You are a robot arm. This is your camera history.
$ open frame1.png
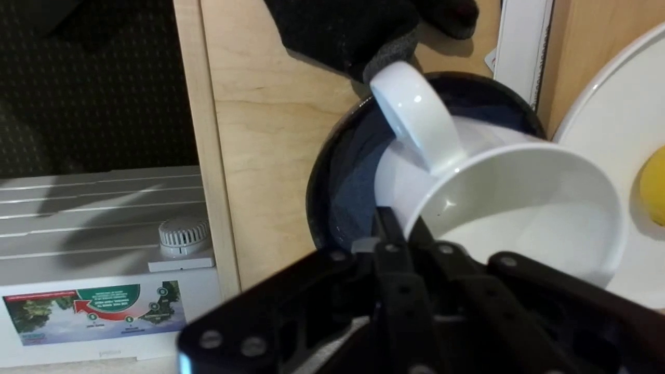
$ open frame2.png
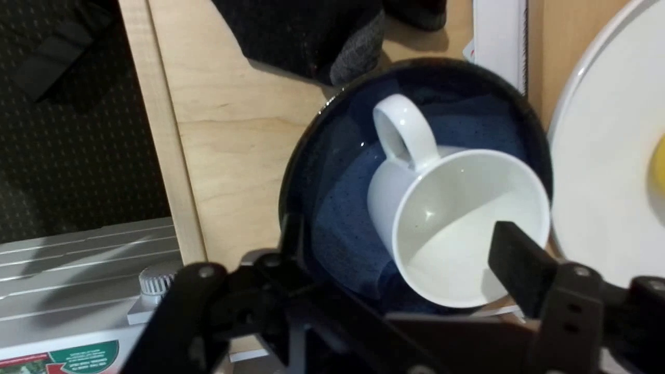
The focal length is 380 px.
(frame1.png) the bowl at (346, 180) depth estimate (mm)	317
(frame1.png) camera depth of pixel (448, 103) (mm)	299
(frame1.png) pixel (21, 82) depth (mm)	945
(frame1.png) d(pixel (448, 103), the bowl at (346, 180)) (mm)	101
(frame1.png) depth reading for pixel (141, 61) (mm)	954
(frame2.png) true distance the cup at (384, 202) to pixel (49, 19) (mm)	1025
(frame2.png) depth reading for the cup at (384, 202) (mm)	235
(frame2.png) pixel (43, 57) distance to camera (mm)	880
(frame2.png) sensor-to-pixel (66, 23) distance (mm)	868
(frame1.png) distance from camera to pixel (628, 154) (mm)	314
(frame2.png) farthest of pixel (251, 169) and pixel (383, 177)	pixel (251, 169)
